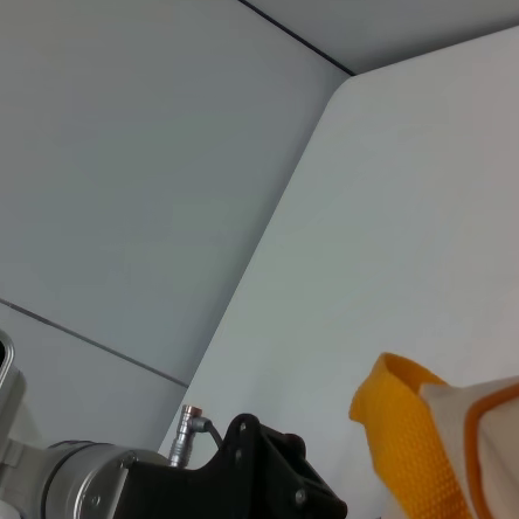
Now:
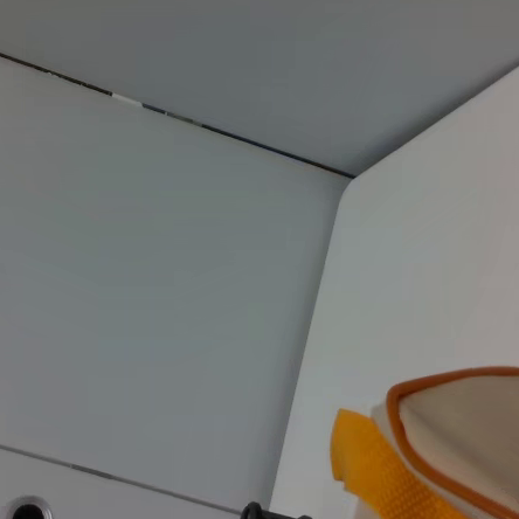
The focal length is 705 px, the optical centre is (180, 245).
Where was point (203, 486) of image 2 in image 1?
[135, 346]
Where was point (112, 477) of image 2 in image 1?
[49, 322]
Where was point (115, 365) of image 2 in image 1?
[70, 216]
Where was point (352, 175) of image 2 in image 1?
[351, 73]
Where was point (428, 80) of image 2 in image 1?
out of view
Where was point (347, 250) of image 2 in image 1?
[327, 150]
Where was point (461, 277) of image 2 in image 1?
[446, 214]
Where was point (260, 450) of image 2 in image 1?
[195, 322]
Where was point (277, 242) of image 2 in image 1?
[258, 124]
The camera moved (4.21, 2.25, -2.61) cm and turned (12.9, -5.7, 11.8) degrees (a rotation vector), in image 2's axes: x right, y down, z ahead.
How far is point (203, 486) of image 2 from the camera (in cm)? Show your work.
Match in image 1: (135, 346)
Lens distortion: small
Without the rotation = (135, 346) rotated by (-12.9, 5.7, -11.8) degrees = (244, 516)
Disparity in x = 244 - 203 = 41 px
Pixels from centre = 244 - 180 = 64 px
Depth = (focal length × move right - pixels from centre × move ahead) / disparity = (705 × 4.21 - 64 × (-2.61)) / 41 = (2968.05 - (-167.04)) / 41 = 3135.09 / 41 = 76.5 cm
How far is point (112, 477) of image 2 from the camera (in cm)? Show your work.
Match in image 1: (49, 322)
Lens distortion: small
Without the rotation = (49, 322) rotated by (-12.9, 5.7, -11.8) degrees = (151, 506)
Disparity in x = 151 - 112 = 39 px
Pixels from centre = 151 - 180 = -29 px
Depth = (focal length × move right - pixels from centre × move ahead) / disparity = (705 × 4.21 - (-29) × (-2.61)) / 39 = (2968.05 - 75.69) / 39 = 2892.36 / 39 = 74.2 cm
